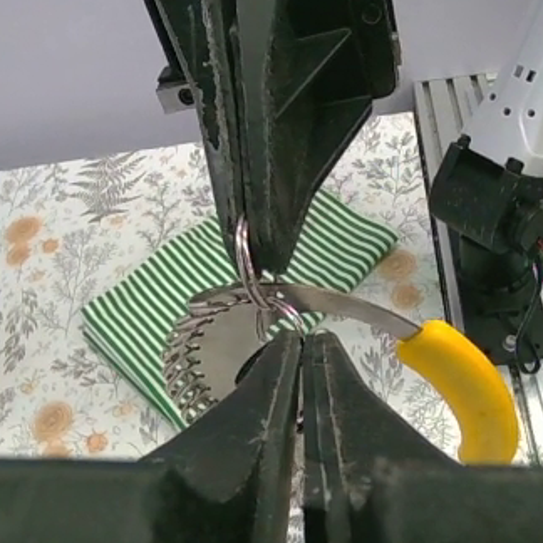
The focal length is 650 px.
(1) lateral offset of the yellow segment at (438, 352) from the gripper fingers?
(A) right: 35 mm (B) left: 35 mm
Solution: (A)
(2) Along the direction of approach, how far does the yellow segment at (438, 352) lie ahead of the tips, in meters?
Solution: 0.007 m
